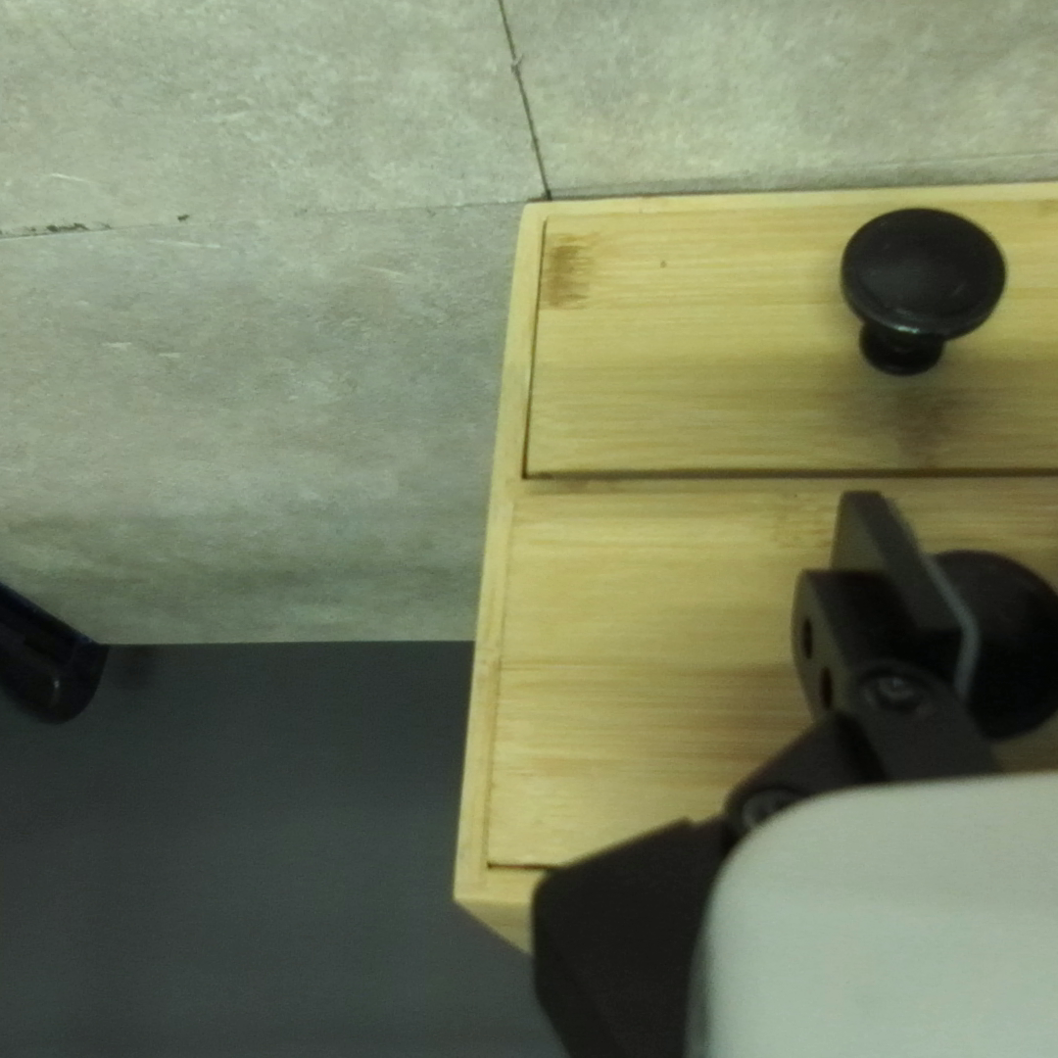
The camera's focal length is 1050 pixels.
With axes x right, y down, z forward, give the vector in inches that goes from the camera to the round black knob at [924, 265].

2.6, -2.0, 7.7

